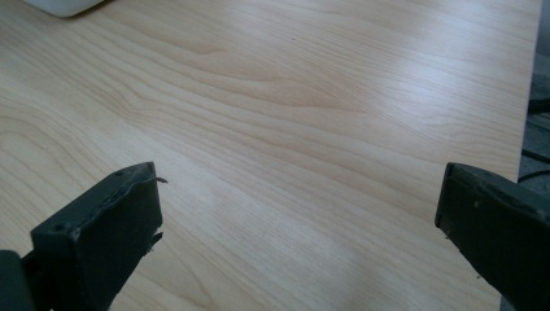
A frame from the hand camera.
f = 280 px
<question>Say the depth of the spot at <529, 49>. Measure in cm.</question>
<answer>Its depth is about 21.7 centimetres.</answer>
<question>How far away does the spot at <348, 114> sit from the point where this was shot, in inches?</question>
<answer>Maybe 6.8 inches.</answer>
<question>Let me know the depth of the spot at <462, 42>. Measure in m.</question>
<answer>Its depth is about 0.220 metres.</answer>
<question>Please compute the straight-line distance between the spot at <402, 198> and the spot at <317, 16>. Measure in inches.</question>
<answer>6.5 inches or so.</answer>
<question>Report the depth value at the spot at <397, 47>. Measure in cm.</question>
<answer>21.3 centimetres from the camera.</answer>
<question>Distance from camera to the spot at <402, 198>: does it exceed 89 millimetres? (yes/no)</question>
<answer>Yes</answer>
